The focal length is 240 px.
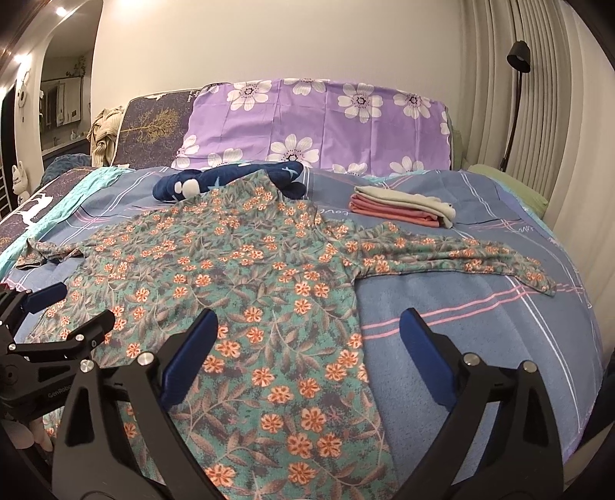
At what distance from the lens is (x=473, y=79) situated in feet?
3.122

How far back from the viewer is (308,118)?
105.0cm

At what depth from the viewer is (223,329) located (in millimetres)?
207

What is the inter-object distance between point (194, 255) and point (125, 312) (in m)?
0.136

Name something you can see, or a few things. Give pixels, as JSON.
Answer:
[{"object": "black floor lamp", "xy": [519, 56]}]

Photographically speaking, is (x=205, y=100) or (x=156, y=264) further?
(x=205, y=100)

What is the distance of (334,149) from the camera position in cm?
106.5

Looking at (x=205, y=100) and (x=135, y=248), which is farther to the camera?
(x=205, y=100)

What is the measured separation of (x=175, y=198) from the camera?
1.747ft

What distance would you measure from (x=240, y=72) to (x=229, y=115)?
31.7 cm

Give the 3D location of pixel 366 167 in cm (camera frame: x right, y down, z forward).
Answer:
(27.6, -35.4, 104.5)

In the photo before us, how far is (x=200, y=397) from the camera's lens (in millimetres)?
139

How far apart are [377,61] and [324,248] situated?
4.389 ft

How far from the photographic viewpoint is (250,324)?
219 millimetres

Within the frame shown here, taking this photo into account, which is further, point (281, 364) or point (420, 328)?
point (281, 364)

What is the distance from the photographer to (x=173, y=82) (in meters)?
1.018

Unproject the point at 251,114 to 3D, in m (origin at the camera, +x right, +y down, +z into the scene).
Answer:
(-0.283, -0.648, 1.036)

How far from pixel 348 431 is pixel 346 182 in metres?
0.759
